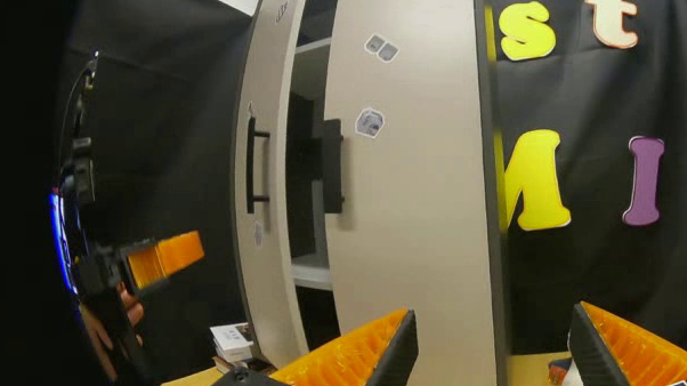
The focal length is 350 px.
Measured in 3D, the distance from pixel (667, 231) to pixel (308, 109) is 106.3 centimeters.
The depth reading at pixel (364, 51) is 50.8 centimeters.
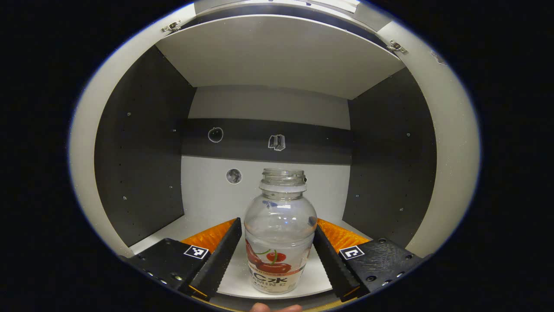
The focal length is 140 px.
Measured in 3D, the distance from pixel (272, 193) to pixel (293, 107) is 29.2 centimeters.
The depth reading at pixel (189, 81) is 25.3 centimeters.
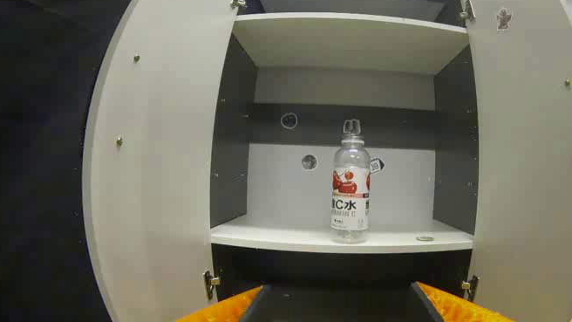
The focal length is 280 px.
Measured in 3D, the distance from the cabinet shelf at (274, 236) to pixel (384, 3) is 60.5 centimeters.
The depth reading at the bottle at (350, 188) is 40.8 centimeters.
